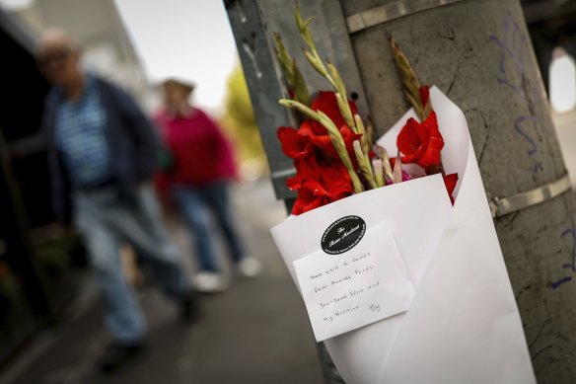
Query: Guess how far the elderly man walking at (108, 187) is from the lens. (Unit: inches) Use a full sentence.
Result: The elderly man walking at (108, 187) lies at roughly 181.3 in from the camera.
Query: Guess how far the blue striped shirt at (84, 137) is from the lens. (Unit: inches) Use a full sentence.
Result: The blue striped shirt at (84, 137) lies at roughly 179.6 in from the camera.
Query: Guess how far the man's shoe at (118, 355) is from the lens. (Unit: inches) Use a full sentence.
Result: The man's shoe at (118, 355) lies at roughly 178.5 in from the camera.
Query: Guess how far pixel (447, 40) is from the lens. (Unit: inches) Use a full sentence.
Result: Pixel (447, 40) lies at roughly 97.6 in from the camera.
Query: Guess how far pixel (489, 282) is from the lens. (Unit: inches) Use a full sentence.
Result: Pixel (489, 282) lies at roughly 90.9 in from the camera.
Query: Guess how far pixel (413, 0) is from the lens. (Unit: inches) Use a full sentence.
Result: Pixel (413, 0) lies at roughly 96.7 in from the camera.
